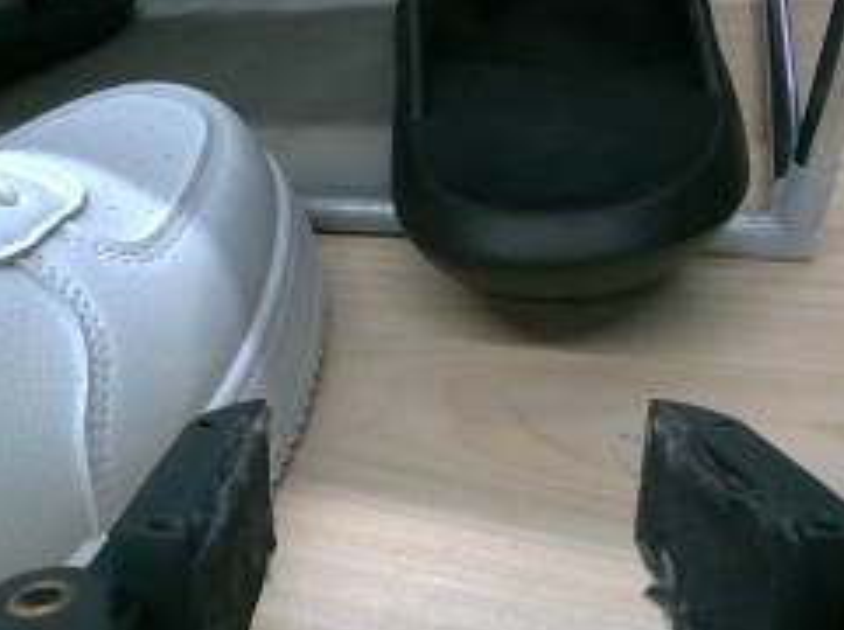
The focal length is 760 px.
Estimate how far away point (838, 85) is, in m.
0.170
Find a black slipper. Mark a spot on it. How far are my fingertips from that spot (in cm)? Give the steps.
Where the fingertips would meet: at (451, 449), depth: about 11.2 cm
Black slipper: at (569, 152), depth: about 19.2 cm
Forward = object depth - fingertip depth = 19.2 - 11.2 = 8.0 cm
Right of the fingertips: about 3.6 cm
Down from the fingertips: about -7.0 cm
Distance = sqrt(forward^2 + right^2 + down^2) = sqrt(8.0^2 + 3.6^2 + (-7.0)^2) = 11.2 cm
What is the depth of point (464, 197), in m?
0.176
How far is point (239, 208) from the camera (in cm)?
17.4
